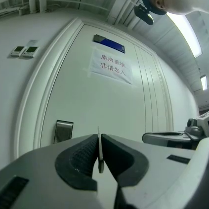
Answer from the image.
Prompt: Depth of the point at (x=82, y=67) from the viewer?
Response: The point at (x=82, y=67) sits about 14.7 in away.

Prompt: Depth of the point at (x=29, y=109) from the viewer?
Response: The point at (x=29, y=109) sits about 8.7 in away.

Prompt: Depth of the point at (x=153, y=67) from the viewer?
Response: The point at (x=153, y=67) sits about 27.6 in away.

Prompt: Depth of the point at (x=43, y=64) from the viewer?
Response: The point at (x=43, y=64) sits about 10.5 in away.

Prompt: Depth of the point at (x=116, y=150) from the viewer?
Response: The point at (x=116, y=150) sits about 3.0 in away.

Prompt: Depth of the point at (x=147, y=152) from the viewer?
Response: The point at (x=147, y=152) sits about 2.4 in away.

